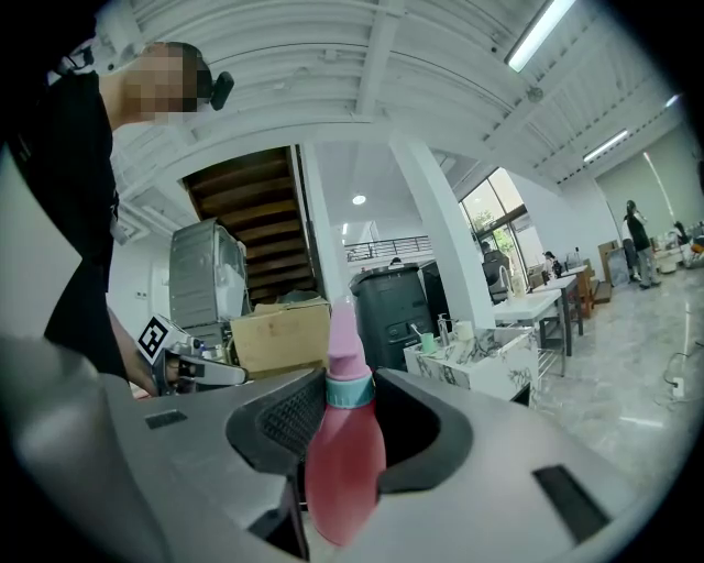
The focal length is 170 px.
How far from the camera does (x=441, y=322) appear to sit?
811mm

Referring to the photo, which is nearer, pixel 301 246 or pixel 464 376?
pixel 464 376

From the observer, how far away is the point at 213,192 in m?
1.484

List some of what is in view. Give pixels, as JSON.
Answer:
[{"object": "pink spray bottle", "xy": [343, 467]}]

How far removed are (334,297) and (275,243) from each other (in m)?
1.647

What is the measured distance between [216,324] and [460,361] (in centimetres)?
154.4

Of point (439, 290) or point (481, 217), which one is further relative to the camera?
point (481, 217)

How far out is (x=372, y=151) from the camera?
2465 millimetres

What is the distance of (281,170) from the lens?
5.203 feet

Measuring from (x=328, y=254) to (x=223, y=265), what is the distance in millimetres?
868

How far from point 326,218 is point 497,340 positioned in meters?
1.295

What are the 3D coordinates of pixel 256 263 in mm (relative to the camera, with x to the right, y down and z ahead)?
(-1454, -316, 2348)

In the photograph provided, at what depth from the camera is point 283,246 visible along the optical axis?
2224mm

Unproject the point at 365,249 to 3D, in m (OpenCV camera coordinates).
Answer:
(0.364, -0.887, 4.169)

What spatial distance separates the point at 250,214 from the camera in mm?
1767

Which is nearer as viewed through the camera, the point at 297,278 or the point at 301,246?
the point at 301,246

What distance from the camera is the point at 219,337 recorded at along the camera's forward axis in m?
0.944

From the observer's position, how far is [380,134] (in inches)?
53.83
